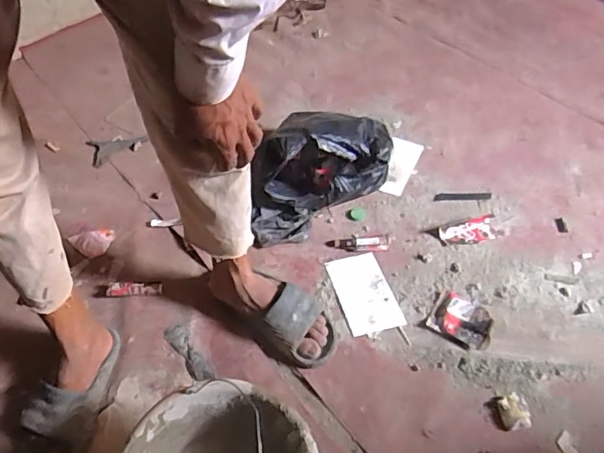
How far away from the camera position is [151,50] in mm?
555

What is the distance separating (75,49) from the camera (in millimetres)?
1381

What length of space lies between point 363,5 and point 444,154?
0.706 meters

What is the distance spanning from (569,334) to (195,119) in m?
0.806

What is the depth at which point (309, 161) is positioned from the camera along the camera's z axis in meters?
1.140

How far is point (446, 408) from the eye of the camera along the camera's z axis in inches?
34.81

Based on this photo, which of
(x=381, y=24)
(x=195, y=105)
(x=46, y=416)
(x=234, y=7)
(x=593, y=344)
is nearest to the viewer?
(x=234, y=7)

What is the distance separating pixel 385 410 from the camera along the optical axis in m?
0.866

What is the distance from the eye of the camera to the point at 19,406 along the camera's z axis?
2.647 feet

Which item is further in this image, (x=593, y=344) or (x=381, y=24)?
(x=381, y=24)

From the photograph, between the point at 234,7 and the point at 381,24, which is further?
the point at 381,24

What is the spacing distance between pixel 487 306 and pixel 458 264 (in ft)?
0.355

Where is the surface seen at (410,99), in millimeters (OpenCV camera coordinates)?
(276, -333, 1443)

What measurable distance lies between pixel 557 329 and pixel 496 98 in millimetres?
680

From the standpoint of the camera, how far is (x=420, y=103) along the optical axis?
1442 millimetres

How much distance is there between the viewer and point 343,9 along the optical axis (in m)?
1.698

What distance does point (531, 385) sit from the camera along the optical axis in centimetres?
92.1

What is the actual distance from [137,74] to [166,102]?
0.075 metres

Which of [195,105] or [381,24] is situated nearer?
[195,105]

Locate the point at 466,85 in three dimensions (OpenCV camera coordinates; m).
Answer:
(0.429, -0.371, 1.481)

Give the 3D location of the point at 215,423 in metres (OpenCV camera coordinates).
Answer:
(-0.131, 0.294, 0.719)

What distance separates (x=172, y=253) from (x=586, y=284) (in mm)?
831

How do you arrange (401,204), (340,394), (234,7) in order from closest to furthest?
(234,7) < (340,394) < (401,204)
